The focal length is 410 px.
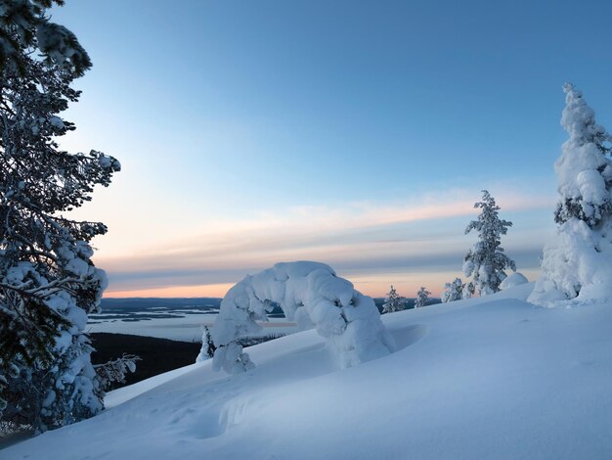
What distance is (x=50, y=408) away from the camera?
41.3 feet

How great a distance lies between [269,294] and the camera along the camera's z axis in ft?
37.5

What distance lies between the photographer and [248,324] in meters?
12.4

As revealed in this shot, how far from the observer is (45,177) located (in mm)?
13234

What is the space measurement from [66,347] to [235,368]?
493 cm

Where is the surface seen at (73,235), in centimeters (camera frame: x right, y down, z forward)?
(-784, 18, 1385)

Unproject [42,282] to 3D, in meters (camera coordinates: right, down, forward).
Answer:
(-7.45, 1.48, 11.61)

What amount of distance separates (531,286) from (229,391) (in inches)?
586

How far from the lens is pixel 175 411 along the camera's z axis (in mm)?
8727

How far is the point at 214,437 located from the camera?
6.32 meters

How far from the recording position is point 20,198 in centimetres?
1190

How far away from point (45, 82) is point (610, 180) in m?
18.6

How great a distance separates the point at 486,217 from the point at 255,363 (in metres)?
25.0

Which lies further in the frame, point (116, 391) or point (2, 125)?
point (116, 391)

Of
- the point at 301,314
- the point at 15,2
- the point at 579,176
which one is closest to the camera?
the point at 15,2

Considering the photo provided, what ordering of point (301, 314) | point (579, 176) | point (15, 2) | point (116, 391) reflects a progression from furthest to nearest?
1. point (116, 391)
2. point (579, 176)
3. point (301, 314)
4. point (15, 2)

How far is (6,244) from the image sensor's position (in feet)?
39.3

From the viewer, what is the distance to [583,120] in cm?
1423

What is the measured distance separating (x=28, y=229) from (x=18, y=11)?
38.8 feet

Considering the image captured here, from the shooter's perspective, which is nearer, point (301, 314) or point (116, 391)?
point (301, 314)

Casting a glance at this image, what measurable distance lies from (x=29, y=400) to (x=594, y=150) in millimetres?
19990

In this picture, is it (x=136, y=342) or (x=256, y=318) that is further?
(x=136, y=342)

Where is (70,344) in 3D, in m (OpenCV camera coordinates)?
(-7.23, 3.50, 12.62)
